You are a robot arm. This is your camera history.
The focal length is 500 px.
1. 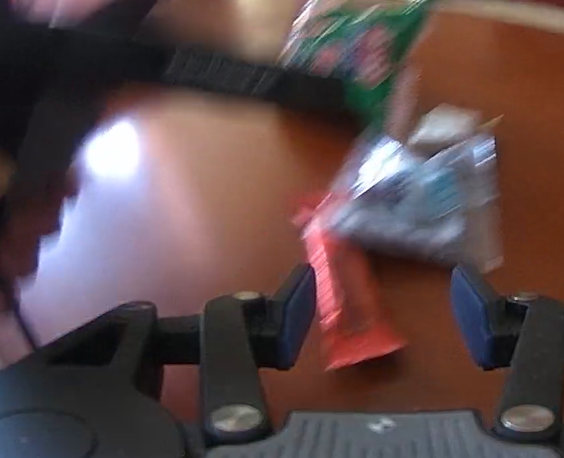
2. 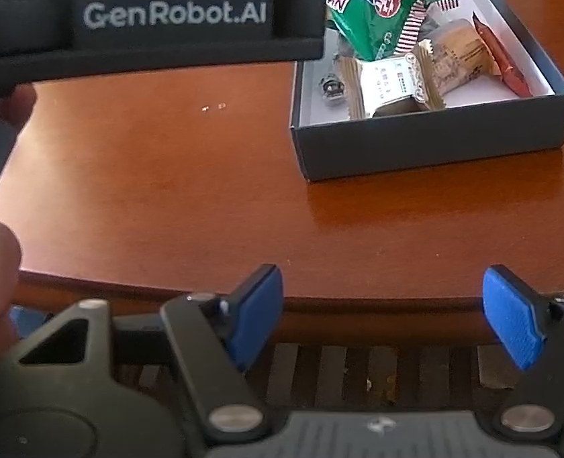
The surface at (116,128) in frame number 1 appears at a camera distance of 44 centimeters.
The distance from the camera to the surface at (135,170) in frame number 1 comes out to 38 centimeters.
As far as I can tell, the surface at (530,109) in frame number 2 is 27 centimeters from the camera.
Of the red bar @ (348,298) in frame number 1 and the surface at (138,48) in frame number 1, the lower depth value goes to the surface at (138,48) in frame number 1.
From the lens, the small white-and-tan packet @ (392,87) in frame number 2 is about 29 centimeters away.
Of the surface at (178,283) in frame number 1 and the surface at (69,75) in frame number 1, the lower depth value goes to the surface at (69,75) in frame number 1.
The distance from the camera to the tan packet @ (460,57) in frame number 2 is 33 centimeters.
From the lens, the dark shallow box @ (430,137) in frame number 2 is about 30 centimeters away.
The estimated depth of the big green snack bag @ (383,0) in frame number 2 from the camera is 33 centimeters.
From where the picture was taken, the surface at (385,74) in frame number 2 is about 29 centimeters away.
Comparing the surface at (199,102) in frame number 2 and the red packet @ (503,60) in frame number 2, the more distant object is the surface at (199,102) in frame number 2.
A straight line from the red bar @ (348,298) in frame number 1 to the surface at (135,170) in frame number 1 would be 22 centimeters long.
